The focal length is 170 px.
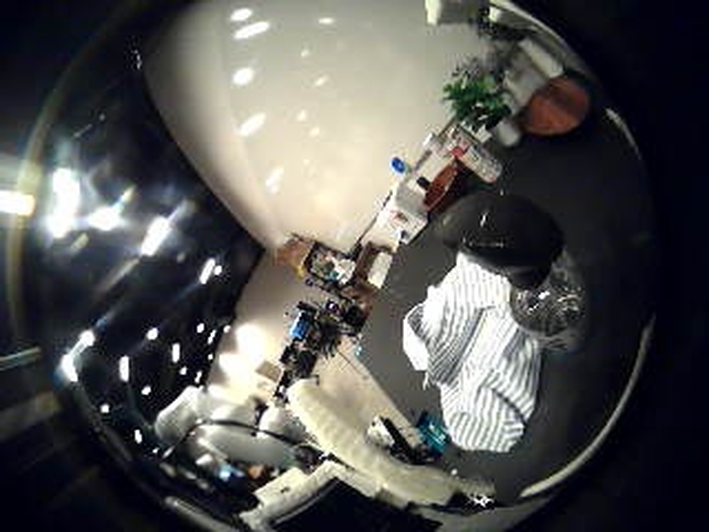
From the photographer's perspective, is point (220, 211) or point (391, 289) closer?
point (391, 289)

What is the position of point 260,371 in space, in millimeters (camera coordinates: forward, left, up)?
(4632, 3117, -3706)

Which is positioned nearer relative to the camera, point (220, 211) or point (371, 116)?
point (371, 116)

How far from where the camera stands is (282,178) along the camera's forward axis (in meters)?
1.426

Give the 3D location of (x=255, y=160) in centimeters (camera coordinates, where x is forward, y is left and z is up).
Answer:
(130.2, 91.1, 96.6)

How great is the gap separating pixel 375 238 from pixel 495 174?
4.552 feet

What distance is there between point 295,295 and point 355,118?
249.69 inches

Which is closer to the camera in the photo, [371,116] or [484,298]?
[484,298]

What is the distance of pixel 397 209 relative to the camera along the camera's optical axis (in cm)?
66.6

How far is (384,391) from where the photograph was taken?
37.5 cm

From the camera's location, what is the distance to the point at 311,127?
0.796 m

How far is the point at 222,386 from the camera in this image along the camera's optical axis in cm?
445.3

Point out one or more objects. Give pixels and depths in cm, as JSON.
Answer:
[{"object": "cloth", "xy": [479, 351], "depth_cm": 19.2}, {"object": "pale wall", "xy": [311, 111], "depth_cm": 69.3}]

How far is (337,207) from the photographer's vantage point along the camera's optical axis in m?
1.506

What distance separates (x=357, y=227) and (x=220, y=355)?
736.1 centimetres

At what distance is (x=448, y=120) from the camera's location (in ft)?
1.571

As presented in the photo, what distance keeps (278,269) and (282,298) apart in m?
1.191

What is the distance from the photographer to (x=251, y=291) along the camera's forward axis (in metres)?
6.085
